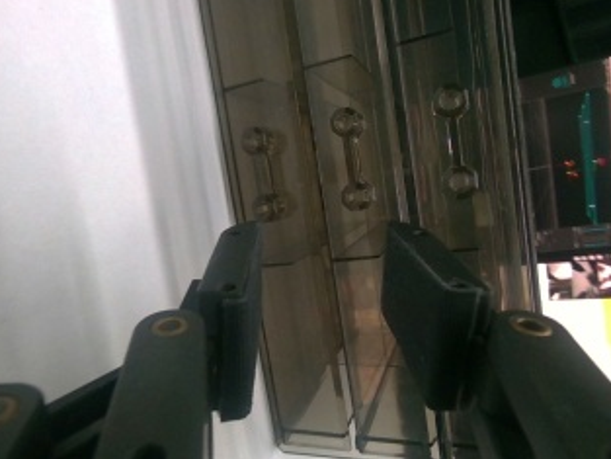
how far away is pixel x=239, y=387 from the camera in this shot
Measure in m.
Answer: From the viewpoint of this photo, pixel x=239, y=387 is 0.073 meters away.
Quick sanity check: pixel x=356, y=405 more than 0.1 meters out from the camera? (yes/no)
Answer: Yes.
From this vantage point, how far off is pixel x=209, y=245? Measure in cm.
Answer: The distance between the lens and pixel x=209, y=245 is 15.5 centimeters.
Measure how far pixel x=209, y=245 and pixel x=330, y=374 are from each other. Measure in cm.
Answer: distance from pixel x=209, y=245 to pixel x=330, y=374 is roughly 6.9 centimeters
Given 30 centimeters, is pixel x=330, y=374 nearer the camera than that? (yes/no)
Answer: Yes.
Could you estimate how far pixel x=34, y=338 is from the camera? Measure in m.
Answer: Pixel x=34, y=338 sits 0.088 meters from the camera.
